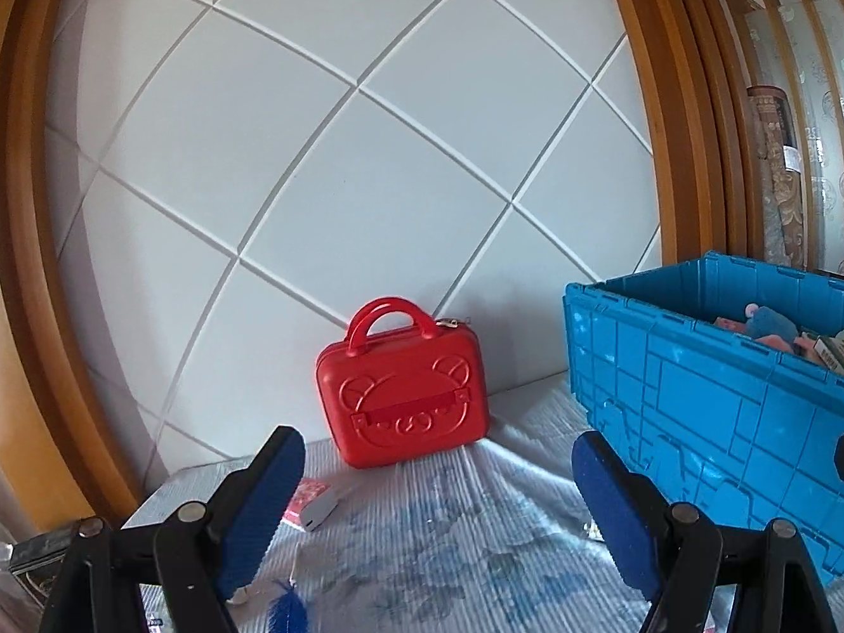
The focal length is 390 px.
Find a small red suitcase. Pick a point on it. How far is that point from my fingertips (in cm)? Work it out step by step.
Where the fingertips would meet: pixel (434, 428), depth: about 13.1 cm
Small red suitcase: pixel (402, 394), depth: about 65.5 cm
Ahead = object depth - fingertip depth = 65.5 - 13.1 = 52.4 cm
Right of the fingertips: about -5.4 cm
Down from the fingertips: about 8.0 cm
Straight-line distance = sqrt(ahead^2 + right^2 + down^2) = sqrt(52.4^2 + (-5.4)^2 + 8.0^2) = 53.3 cm
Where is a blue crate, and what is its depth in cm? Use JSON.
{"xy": [733, 425], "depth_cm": 29.7}
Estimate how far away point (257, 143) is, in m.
0.651
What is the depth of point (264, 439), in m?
0.802
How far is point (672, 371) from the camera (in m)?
0.385
